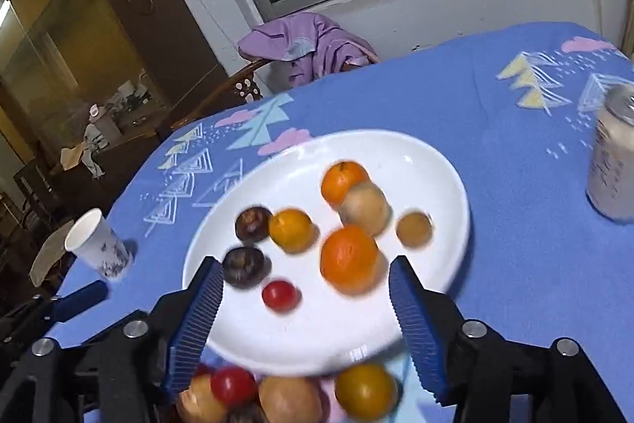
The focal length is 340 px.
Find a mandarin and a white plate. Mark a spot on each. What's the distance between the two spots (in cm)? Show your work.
Mandarin: pixel (349, 252), depth ≈ 22.3 cm
White plate: pixel (331, 331), depth ≈ 22.6 cm
Difference in the image plane ≈ 6.2 cm
Depth difference = 22.6 − 22.3 = 0.3 cm
Total distance = √(difference in the image plane² + depth difference²) = √(6.2² + 0.3²) = 6.2 cm
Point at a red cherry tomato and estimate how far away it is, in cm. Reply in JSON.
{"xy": [233, 386], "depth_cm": 18.0}
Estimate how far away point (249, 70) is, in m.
1.183
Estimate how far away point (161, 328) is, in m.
0.077
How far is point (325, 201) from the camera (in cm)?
31.0
